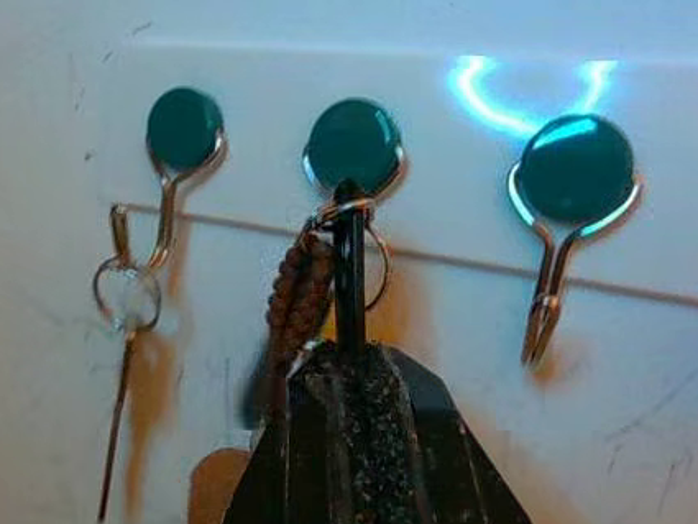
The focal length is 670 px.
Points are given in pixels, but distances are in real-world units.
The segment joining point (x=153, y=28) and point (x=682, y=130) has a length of 108 millimetres.
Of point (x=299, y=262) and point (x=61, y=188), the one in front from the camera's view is point (x=299, y=262).
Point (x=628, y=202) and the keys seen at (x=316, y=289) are 54 millimetres apart.
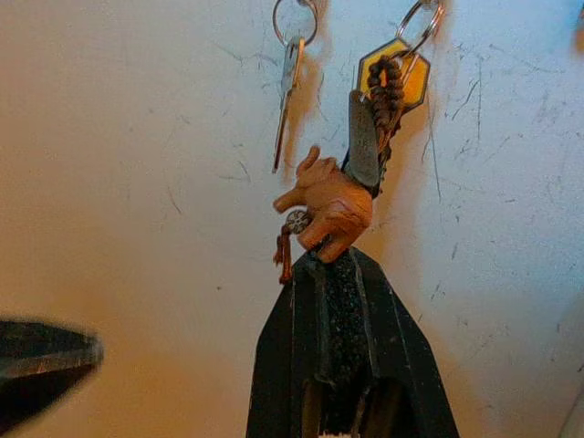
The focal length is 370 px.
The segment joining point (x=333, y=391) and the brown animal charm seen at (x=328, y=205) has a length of 42 millimetres.
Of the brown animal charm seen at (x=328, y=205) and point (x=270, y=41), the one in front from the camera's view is the brown animal charm seen at (x=328, y=205).
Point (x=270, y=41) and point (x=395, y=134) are 65 millimetres apart.
